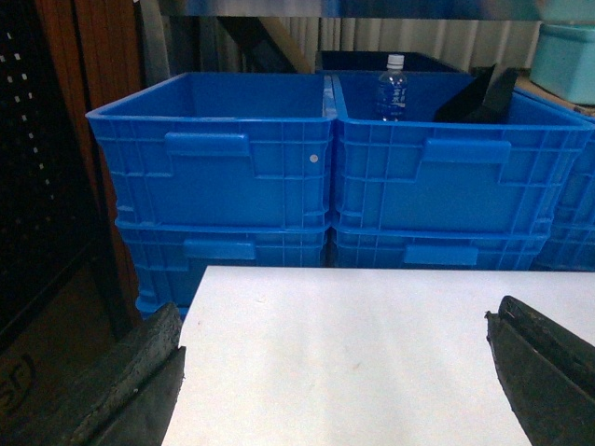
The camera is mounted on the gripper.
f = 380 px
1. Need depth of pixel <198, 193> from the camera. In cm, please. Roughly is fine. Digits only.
51
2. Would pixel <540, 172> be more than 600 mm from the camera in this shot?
no
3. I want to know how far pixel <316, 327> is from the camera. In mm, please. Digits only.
443
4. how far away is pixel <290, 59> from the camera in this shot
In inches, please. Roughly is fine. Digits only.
49
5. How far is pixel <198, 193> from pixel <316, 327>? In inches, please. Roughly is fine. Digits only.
9
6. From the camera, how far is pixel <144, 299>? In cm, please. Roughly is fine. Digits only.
62
